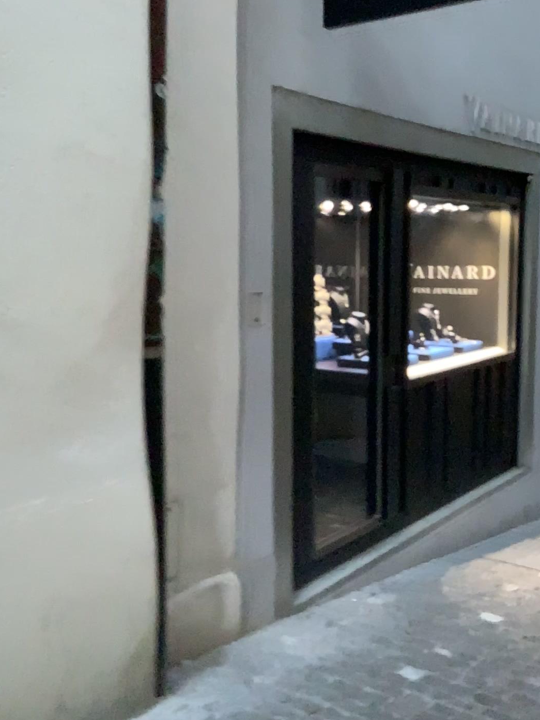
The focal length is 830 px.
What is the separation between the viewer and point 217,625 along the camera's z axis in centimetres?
330

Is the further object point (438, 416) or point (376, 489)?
point (438, 416)

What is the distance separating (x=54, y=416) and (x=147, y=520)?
0.54 metres

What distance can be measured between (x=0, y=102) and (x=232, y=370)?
1.51 meters

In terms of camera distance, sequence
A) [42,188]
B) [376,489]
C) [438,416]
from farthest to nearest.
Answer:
[438,416]
[376,489]
[42,188]

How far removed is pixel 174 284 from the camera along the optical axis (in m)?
2.89

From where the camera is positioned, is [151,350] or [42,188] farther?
[151,350]

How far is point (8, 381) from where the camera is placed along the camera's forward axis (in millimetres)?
2125

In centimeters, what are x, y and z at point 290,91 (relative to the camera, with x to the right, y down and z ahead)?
(9, -114, 347)

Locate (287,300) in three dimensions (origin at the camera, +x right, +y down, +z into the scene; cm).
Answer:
(7, -26, 357)

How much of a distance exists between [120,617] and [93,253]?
3.64 ft

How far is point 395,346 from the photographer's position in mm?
4451

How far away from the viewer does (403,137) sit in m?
4.21

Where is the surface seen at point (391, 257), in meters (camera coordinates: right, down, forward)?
(0.65, -0.55, 4.43)

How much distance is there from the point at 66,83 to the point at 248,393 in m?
1.57

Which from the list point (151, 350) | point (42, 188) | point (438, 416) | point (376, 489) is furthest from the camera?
point (438, 416)

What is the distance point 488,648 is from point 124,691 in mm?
1624

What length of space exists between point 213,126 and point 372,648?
2.13 metres

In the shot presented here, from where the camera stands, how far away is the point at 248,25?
3.18 meters

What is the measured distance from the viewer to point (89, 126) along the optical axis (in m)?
2.24

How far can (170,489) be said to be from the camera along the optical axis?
3.04 metres

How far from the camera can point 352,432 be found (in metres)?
4.91
